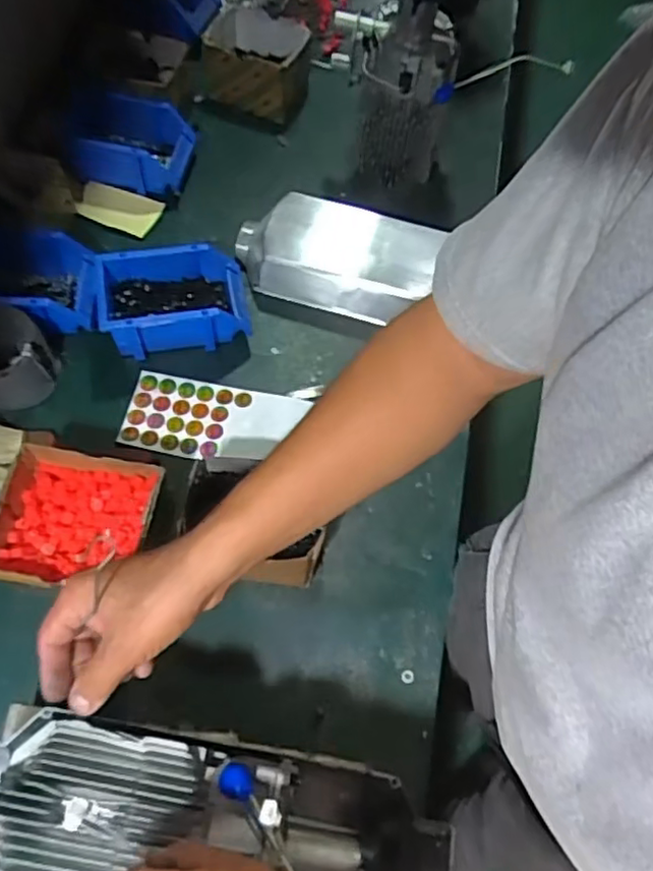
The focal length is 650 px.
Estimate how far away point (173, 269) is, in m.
0.798
